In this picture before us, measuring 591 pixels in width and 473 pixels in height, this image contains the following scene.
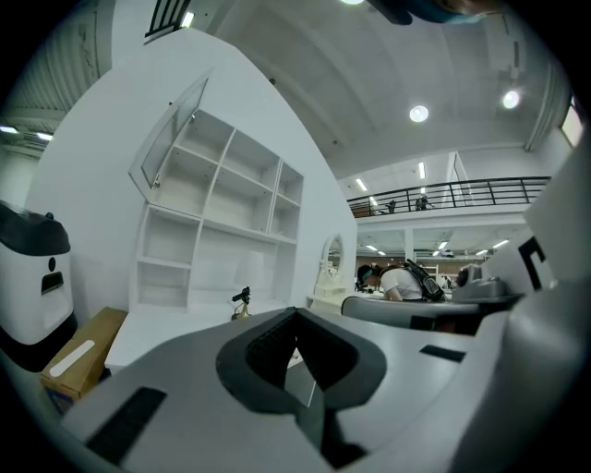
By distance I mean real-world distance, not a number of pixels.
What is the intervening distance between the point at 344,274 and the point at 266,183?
6.264 feet

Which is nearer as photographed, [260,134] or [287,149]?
[260,134]

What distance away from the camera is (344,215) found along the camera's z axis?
237.9cm

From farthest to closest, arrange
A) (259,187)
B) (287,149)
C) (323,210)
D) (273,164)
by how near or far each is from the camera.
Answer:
(323,210)
(287,149)
(273,164)
(259,187)

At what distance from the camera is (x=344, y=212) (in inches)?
93.96

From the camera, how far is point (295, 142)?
1.589 meters

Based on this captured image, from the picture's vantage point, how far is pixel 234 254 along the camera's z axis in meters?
1.023

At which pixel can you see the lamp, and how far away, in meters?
(245, 297), 0.687 meters

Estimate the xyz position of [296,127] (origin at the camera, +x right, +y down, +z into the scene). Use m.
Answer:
(0.028, -1.507, 1.631)

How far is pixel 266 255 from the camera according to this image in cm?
122.9

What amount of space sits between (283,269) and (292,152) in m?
1.339

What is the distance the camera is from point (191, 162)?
0.671m

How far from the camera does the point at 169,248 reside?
70.0 cm

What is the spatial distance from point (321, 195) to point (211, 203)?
1436 mm

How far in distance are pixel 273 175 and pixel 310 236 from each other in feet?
2.813

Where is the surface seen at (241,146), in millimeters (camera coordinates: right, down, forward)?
(-414, -707, 933)

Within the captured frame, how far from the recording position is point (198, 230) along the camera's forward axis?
25.13 inches

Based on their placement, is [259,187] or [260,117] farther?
[260,117]
